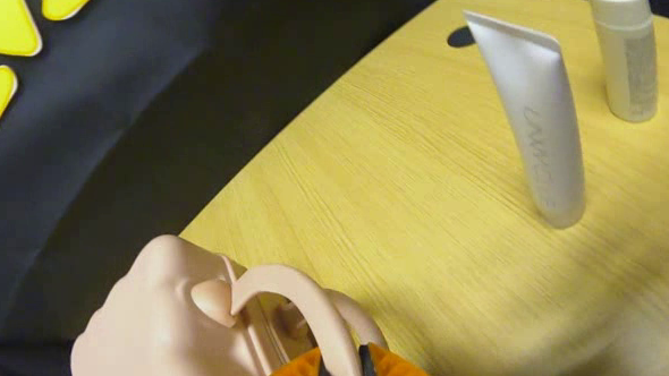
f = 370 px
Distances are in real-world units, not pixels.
Q: Please estimate how far pixel (390, 135) lies from pixel (575, 113). Tell me briefly.
A: Somewhere around 0.242 metres.
Q: Camera distance of pixel (390, 135)? Tell me briefly.
A: The camera is 0.366 metres from pixel (390, 135).
Q: distance from camera to pixel (576, 326)? Tell me briefly.
A: It's about 0.162 metres away.
Q: Do you think pixel (573, 51) or pixel (463, 9) is closer to the camera? Tell me briefly.
A: Closer: pixel (573, 51)
Q: Could you estimate how far pixel (575, 113) is from the camera? Tell me briefly.
A: Roughly 0.131 metres.
Q: Estimate the camera's range to pixel (315, 216). Tell me briefly.
A: Looks like 0.360 metres.
